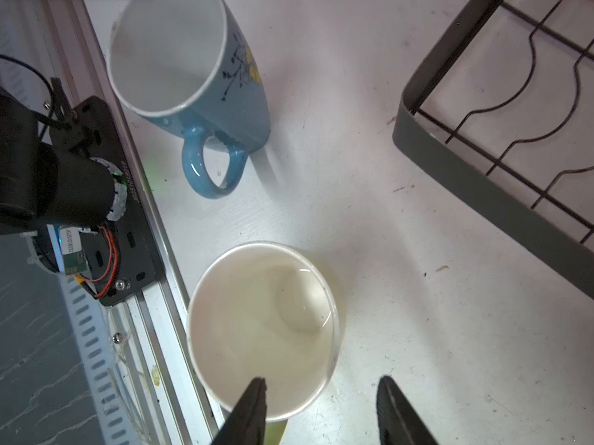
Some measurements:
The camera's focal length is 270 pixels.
how far ahead of the gripper tips is the dish rack located at [559, 114] along its axis
Use inches.

The dish rack located at [559, 114] is 5.4 inches ahead.

Looking at the image, is the dish rack located at [559, 114] situated on the gripper's left or right?

Pretty sure it's right.

